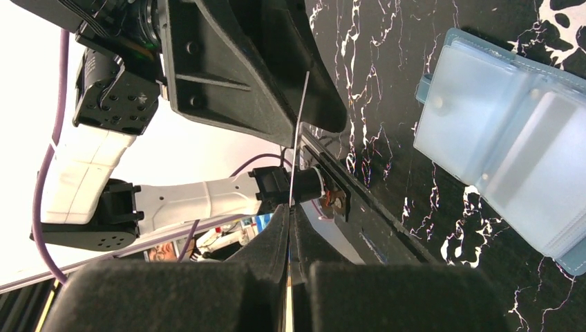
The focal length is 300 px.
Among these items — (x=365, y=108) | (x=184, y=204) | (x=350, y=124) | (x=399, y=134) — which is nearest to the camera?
(x=399, y=134)

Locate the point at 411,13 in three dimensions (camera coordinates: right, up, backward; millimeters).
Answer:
(106, 139, -266)

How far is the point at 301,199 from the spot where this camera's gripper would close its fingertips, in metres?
0.424

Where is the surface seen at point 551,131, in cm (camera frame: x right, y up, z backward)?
(15.1, 2.2, -17.3)

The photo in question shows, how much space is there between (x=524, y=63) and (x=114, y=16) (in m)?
0.275

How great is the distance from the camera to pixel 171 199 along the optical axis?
0.463 meters

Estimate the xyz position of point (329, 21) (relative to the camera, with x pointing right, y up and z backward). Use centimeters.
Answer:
(5.0, 20.5, -41.4)

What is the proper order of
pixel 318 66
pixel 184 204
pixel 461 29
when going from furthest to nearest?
1. pixel 184 204
2. pixel 461 29
3. pixel 318 66

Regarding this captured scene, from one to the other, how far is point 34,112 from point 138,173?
24.7 cm

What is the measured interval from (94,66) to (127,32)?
4.3 centimetres

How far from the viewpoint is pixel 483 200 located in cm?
24.6

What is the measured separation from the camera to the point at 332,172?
1.818 ft

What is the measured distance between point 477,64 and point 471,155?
0.219 ft

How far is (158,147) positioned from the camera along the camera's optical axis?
76.4cm

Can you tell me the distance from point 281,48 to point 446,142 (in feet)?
0.520

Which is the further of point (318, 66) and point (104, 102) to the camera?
point (104, 102)

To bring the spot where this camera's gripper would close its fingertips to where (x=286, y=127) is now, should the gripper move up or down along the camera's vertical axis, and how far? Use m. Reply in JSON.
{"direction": "up", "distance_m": 0.039}

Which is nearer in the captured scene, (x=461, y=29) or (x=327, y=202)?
(x=461, y=29)

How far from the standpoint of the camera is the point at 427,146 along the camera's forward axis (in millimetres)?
266

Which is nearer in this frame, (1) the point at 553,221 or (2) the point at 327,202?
(1) the point at 553,221

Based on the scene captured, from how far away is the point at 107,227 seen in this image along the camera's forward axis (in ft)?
1.312

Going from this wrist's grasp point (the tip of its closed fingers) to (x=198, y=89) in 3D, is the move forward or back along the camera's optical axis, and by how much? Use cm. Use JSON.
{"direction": "forward", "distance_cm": 2.5}

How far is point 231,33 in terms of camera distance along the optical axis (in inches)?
5.60

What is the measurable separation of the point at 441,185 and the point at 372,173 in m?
0.128

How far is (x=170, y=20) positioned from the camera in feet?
0.514

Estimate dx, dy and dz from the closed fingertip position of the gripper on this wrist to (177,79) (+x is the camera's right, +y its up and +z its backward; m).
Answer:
(-0.063, 0.069, -0.019)

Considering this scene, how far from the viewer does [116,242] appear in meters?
0.418
